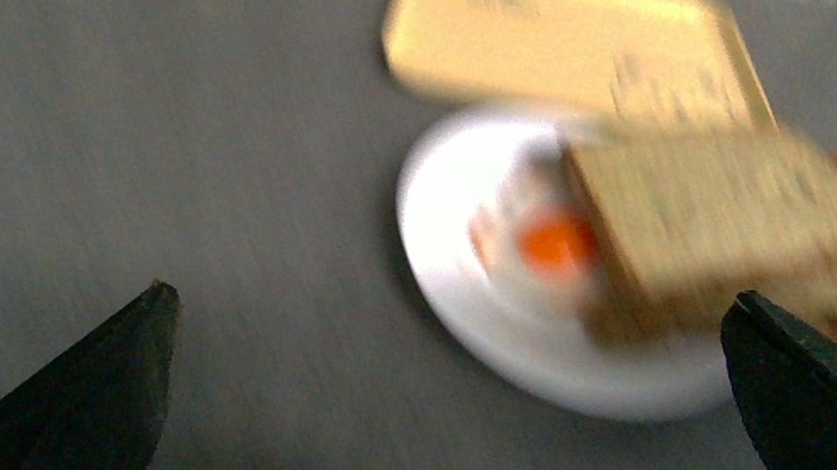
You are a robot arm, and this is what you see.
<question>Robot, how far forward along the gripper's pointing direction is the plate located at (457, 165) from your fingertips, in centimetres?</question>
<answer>25.9 cm</answer>
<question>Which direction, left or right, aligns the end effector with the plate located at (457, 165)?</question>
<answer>right</answer>
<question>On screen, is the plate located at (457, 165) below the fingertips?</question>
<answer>no</answer>
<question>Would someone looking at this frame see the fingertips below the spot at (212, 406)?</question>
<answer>no</answer>
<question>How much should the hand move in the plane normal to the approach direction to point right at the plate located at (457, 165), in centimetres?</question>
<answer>right: 3.2 cm, down: 12.5 cm</answer>
